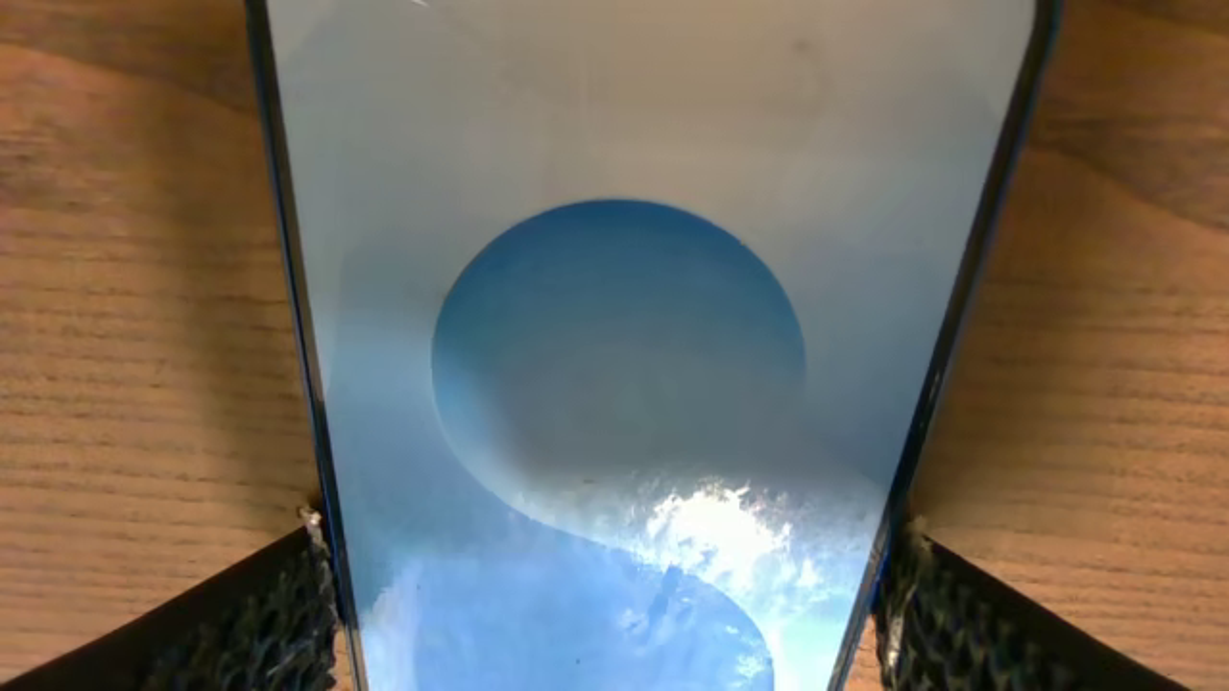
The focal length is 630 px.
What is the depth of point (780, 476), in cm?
8.1
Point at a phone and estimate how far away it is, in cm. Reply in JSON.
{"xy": [638, 202], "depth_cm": 6.7}
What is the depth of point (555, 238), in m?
0.069
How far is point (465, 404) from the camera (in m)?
0.077
